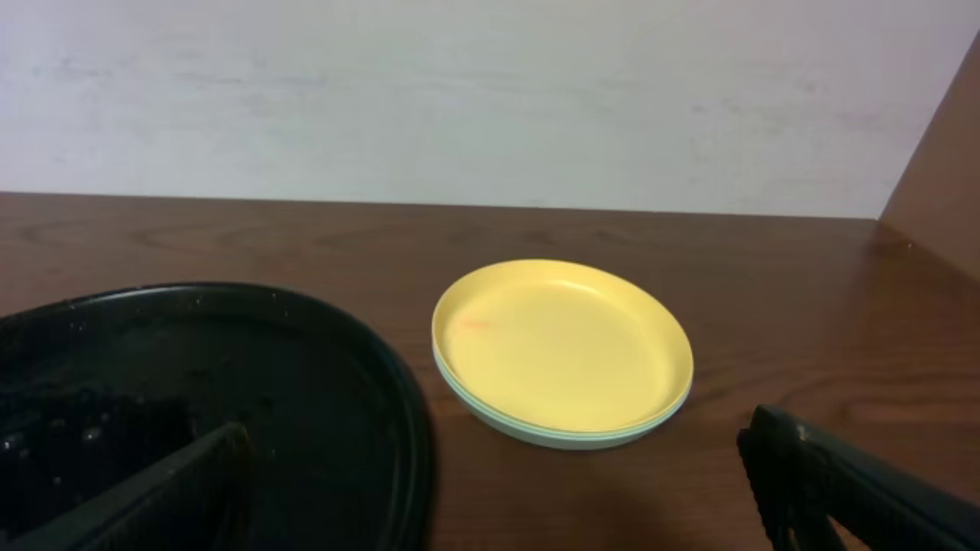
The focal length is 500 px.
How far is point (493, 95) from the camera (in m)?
0.554
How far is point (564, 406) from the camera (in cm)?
32.6
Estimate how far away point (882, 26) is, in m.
0.538
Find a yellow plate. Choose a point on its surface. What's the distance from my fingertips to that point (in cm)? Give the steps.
Where the fingertips would meet: pixel (484, 455), depth ≈ 9.5 cm
Yellow plate: pixel (562, 346), depth ≈ 37.6 cm
Ahead = object depth − fingertip depth = 37.6 − 9.5 = 28.1 cm
Right of the fingertips ≈ 5.8 cm
Down from the fingertips ≈ 2.0 cm
Distance = √(ahead² + right² + down²) = √(28.1² + 5.8² + 2.0²) = 28.8 cm
